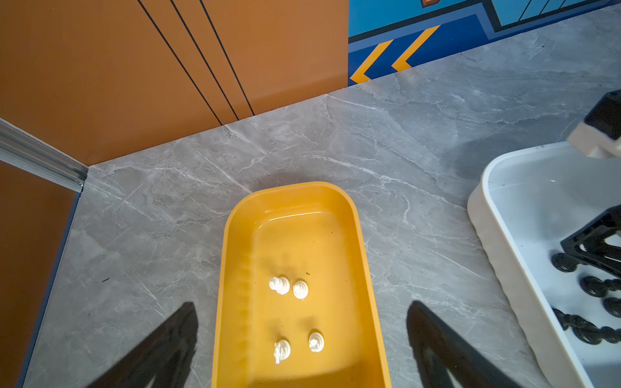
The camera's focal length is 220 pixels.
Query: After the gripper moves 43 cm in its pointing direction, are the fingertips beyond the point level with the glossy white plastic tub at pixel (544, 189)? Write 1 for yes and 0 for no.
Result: 1
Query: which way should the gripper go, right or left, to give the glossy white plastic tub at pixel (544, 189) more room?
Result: left
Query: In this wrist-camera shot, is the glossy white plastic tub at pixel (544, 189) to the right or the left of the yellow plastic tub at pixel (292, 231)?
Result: right
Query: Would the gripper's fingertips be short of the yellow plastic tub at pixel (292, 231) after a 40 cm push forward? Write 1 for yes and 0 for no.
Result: 0
